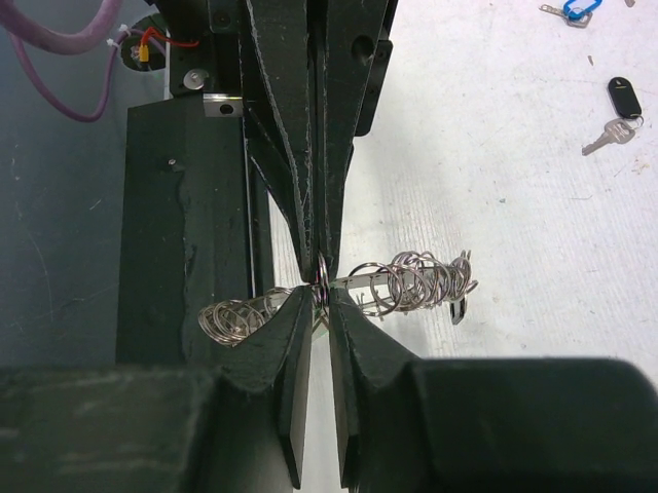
Prompt: is point [411, 96] nearer to camera compared to point [605, 309]
(Y/N)
Response: N.

Prompt: How far would I have to move to get from point [411, 96] to point [628, 241] in a straight line? [inches] Reply in plain English.
Response: It's about 9.6 in.

Prompt: From the camera's point of view, which is nearer: point [626, 40] or point [628, 241]? Reply in plain English.
Response: Point [628, 241].

Prompt: distance from camera to point [74, 137]? [inches] Reply in plain English.
Response: Maybe 18.5 in.

Prompt: Checking: how far is point [117, 157] from point [626, 40]? [inches] Reply in plain English.
Response: Looks like 21.8 in.

Prompt: Give the depth of point [522, 157] relative to the camera. [inches] Reply in plain English.
Response: Depth: 15.1 in.

Prompt: Quick one: depth of point [117, 157]? [inches] Reply in plain English.
Response: Looks like 17.7 in.

